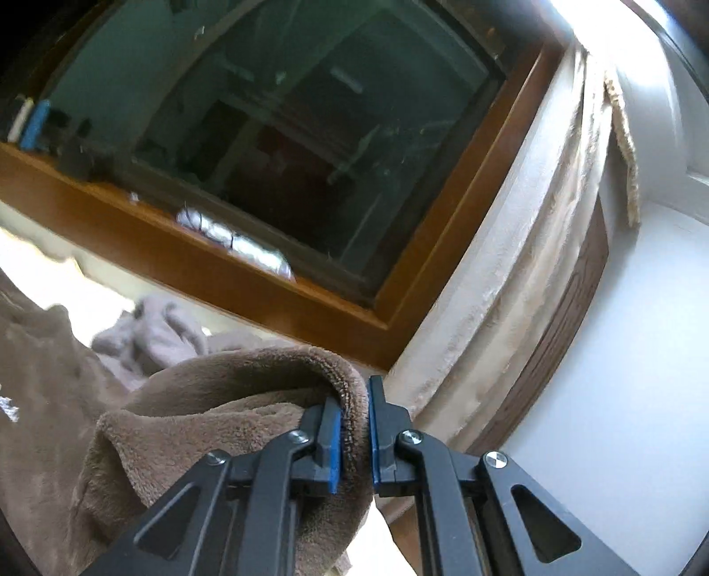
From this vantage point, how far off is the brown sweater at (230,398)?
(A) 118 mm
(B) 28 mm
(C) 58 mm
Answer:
A
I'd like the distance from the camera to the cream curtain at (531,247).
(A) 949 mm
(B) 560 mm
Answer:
B
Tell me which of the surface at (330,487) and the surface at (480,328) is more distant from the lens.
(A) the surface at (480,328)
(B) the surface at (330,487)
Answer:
A
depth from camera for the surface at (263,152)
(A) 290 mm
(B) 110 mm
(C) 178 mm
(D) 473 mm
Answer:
D
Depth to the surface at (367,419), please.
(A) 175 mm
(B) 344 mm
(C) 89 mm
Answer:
C
